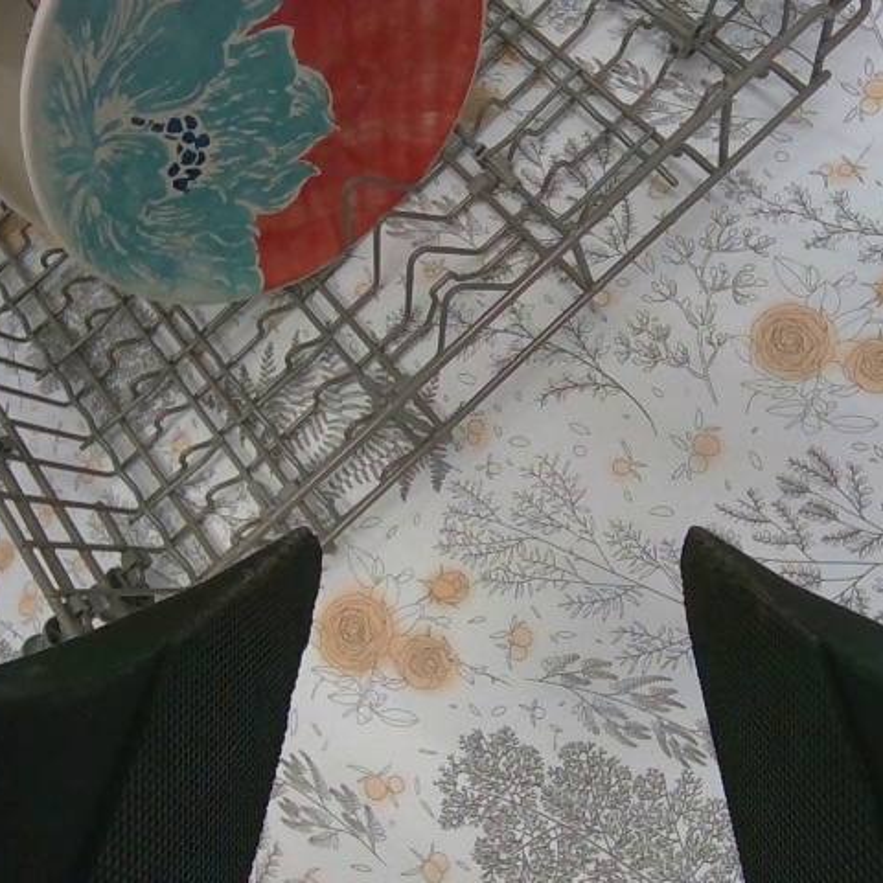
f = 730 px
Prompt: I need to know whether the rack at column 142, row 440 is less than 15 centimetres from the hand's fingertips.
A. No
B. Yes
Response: A

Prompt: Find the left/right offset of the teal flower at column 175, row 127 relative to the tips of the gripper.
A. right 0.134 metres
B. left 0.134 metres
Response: B

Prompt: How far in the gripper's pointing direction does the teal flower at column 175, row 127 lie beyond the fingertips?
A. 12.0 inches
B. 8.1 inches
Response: B

